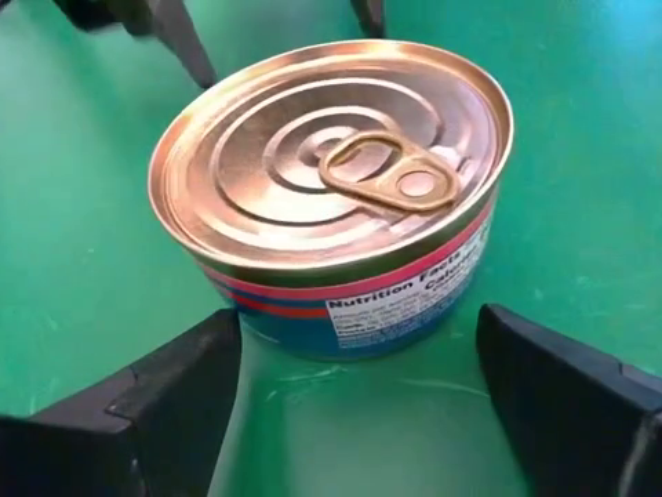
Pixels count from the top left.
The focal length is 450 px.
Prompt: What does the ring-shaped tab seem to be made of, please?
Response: Shiny metal

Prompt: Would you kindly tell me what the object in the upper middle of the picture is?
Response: It is a short, round food can with a pull-tab lid.

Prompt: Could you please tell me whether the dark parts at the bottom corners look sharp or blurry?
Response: Somewhat blurry

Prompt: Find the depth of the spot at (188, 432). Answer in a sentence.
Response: The distance between the lens and the spot at (188, 432) is 73 millimetres.

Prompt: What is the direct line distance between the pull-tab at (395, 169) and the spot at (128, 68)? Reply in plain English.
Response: Straight-line distance, the pull-tab at (395, 169) to the spot at (128, 68): 225 millimetres.

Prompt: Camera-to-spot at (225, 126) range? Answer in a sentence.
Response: The spot at (225, 126) lies at roughly 111 millimetres from the camera.

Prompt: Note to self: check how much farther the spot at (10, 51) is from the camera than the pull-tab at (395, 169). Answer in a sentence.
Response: The distance from the camera to the spot at (10, 51) exceeds that to the pull-tab at (395, 169) by 220 millimetres.

